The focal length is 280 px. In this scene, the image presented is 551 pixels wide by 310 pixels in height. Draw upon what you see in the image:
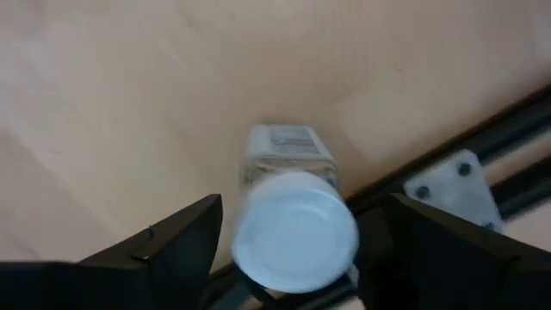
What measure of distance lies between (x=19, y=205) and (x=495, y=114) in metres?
0.356

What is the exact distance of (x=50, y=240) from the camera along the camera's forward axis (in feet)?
0.704

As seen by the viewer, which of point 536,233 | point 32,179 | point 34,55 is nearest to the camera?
point 34,55

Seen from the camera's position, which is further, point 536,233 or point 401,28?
point 536,233

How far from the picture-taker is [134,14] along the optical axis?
0.542ft

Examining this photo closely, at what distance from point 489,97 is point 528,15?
54 mm

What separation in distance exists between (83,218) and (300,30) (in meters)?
0.208

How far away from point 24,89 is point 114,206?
0.309 feet

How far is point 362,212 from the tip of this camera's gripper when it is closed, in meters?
0.112

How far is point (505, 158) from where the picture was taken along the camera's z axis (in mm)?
211

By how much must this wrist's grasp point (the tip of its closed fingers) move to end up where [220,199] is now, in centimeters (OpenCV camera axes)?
(-3.2, -0.2, -0.2)

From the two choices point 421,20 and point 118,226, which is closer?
point 421,20

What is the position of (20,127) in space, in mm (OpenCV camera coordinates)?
(-170, -20, 183)

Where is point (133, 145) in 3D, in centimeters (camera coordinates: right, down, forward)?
(-10.0, -0.8, 19.3)

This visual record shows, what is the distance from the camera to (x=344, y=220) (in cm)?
9.3

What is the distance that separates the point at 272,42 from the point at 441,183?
147 millimetres

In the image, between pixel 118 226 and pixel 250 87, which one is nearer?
pixel 250 87

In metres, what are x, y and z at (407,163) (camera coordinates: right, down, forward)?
(0.100, 0.005, 0.212)

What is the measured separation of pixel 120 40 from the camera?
17.0 cm

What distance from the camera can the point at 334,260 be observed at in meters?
0.097

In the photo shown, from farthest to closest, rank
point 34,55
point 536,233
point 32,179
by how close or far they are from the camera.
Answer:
point 536,233
point 32,179
point 34,55

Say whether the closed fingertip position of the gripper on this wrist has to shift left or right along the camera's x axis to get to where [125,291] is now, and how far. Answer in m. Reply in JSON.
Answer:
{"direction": "left", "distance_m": 0.038}

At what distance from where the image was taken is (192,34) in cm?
17.1

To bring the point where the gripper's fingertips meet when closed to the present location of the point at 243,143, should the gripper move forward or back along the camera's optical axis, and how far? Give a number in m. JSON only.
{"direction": "forward", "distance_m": 0.089}

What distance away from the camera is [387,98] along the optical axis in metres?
0.194

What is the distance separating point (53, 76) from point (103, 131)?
0.141 ft

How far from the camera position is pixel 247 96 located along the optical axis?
187 millimetres
